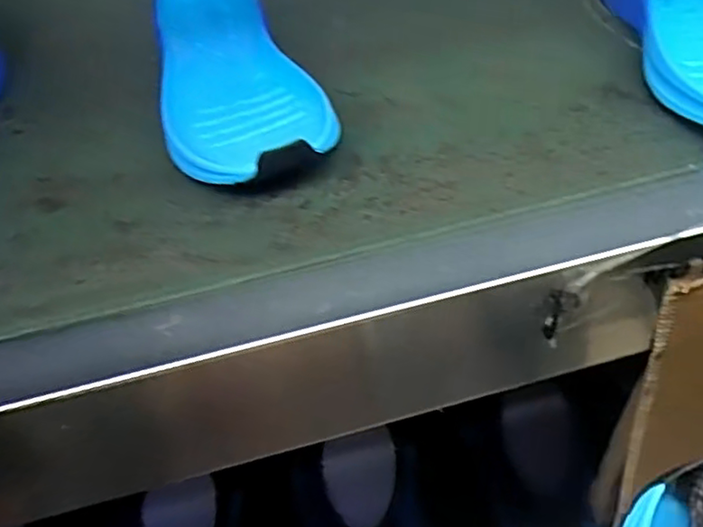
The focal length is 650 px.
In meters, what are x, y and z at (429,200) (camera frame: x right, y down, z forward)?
(0.041, -0.034, 0.343)

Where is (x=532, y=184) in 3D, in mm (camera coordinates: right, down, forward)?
(97, -42, 339)

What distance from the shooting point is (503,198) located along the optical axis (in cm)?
33.5

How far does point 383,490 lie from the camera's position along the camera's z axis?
702mm

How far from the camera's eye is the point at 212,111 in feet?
1.306

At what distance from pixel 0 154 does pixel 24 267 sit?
11.6cm

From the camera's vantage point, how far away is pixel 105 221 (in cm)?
36.8

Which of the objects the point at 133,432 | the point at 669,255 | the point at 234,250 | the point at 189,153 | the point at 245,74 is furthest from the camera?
the point at 133,432

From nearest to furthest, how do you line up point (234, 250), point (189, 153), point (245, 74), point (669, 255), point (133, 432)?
point (669, 255)
point (234, 250)
point (189, 153)
point (245, 74)
point (133, 432)

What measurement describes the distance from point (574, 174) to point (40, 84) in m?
0.376

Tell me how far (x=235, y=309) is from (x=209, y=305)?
13 millimetres

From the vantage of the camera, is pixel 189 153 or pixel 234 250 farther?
pixel 189 153

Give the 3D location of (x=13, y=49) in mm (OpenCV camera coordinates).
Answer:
(-257, -165, 506)

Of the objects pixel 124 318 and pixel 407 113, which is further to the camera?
pixel 407 113

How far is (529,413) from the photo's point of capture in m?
0.705

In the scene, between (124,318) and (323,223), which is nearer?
(124,318)

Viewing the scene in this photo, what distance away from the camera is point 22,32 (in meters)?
0.522

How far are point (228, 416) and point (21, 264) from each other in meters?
0.446

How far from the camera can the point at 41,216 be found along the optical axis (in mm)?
381

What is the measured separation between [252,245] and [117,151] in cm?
13.8

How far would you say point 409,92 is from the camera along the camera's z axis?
16.19 inches

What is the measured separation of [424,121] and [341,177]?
6.8 cm

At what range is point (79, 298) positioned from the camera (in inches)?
13.04
